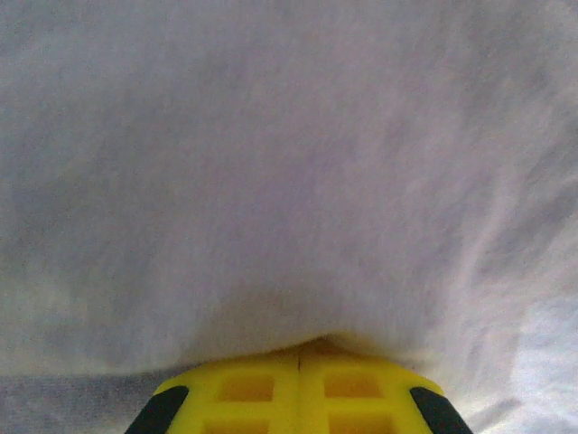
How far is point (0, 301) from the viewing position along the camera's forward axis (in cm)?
7.2

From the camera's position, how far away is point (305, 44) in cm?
6.1

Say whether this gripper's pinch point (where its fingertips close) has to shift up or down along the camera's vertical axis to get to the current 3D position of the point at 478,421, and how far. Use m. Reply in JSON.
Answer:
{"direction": "down", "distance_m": 0.023}

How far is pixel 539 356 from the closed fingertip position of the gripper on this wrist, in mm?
70

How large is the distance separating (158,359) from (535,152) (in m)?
0.10

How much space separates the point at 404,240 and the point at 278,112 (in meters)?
0.04

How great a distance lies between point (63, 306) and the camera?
75mm

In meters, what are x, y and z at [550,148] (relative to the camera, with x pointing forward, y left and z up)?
(0.079, -0.058, 0.015)

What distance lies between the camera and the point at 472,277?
0.295 ft

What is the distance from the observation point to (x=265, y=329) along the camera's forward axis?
77 mm

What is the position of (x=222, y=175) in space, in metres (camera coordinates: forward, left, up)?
(0.069, 0.014, 0.008)

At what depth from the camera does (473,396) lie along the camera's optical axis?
0.10 metres

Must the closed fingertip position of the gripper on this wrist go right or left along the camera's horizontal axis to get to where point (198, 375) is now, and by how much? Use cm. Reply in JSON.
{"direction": "left", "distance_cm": 1.9}

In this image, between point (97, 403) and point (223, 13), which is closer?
point (223, 13)

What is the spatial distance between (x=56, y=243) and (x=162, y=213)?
2.1cm

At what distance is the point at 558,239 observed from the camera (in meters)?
0.09

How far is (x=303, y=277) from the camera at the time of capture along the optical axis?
0.08 meters

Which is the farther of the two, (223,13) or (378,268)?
(378,268)

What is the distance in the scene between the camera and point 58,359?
79 millimetres

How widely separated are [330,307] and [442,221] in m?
0.03

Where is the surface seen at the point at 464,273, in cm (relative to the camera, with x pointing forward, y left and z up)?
(8.9, -4.3, -1.4)

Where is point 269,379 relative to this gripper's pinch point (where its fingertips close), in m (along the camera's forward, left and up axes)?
(-0.025, 0.006, 0.004)
